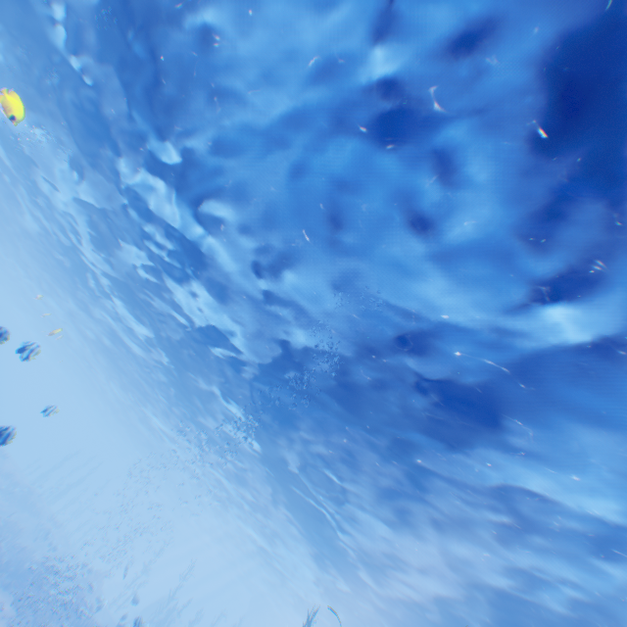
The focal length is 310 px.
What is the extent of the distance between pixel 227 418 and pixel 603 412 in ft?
59.4

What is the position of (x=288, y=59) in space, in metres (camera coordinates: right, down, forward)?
(-0.54, -5.51, 6.79)

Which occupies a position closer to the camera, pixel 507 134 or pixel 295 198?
pixel 507 134

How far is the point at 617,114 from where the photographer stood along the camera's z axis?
4461 millimetres

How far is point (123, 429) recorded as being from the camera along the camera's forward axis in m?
49.9

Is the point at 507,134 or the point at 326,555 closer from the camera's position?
the point at 507,134

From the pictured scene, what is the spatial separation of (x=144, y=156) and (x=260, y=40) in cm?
681

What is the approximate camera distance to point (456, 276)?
6.94 metres

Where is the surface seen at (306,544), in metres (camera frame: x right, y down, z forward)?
(-0.54, 16.83, 22.88)

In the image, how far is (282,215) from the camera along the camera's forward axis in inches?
355

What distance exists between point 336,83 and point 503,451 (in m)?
9.87

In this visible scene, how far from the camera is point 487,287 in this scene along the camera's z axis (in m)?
6.66

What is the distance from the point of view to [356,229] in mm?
7844

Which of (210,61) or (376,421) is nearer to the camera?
(210,61)

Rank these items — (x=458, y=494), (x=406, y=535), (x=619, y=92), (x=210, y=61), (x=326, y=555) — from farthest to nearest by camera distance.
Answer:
(x=326, y=555)
(x=406, y=535)
(x=458, y=494)
(x=210, y=61)
(x=619, y=92)

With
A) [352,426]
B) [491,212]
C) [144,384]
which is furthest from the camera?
[144,384]

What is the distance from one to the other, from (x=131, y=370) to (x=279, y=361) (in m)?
21.8

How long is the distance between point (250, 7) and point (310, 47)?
174 cm

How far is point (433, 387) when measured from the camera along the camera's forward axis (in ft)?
29.0

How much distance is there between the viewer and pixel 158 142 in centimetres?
1070

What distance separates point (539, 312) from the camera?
630cm

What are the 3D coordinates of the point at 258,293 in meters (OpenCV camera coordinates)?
(-2.03, -0.74, 11.52)

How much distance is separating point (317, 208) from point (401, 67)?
3380mm
